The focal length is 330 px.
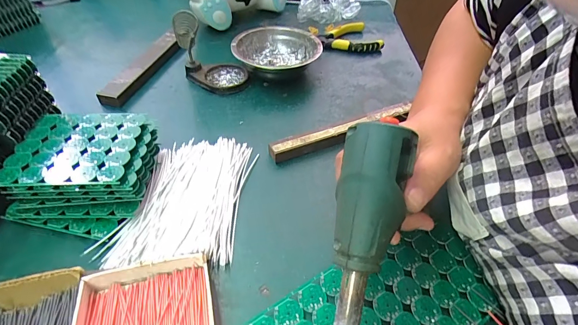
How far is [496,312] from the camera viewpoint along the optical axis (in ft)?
0.812

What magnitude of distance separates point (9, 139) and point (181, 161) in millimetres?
154

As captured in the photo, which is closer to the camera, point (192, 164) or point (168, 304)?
point (168, 304)

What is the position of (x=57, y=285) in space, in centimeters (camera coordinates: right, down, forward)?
(-17.5, 9.3, 24.8)

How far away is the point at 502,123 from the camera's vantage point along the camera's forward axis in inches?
8.55

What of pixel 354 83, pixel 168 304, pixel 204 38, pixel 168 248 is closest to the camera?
pixel 168 304

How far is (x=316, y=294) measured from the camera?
258 mm

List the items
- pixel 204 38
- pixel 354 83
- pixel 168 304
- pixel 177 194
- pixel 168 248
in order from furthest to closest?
pixel 204 38
pixel 354 83
pixel 177 194
pixel 168 248
pixel 168 304

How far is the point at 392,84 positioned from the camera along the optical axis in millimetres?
468

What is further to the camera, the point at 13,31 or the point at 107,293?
the point at 13,31

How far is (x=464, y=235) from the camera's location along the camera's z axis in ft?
0.839

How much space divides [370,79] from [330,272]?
305 mm

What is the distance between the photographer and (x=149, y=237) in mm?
292

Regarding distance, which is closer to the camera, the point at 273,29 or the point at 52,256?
the point at 52,256

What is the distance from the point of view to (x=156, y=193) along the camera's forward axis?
32.5cm

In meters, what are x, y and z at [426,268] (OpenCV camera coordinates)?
(0.114, 0.089, 0.273)

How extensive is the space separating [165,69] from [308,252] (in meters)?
0.331

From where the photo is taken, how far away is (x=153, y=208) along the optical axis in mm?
313

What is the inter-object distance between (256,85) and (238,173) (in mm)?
164

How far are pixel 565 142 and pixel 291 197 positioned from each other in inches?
8.74

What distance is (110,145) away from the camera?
31.2 cm

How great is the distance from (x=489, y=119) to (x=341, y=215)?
0.449 ft

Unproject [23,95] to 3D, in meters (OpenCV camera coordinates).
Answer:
(-0.259, -0.065, 0.320)
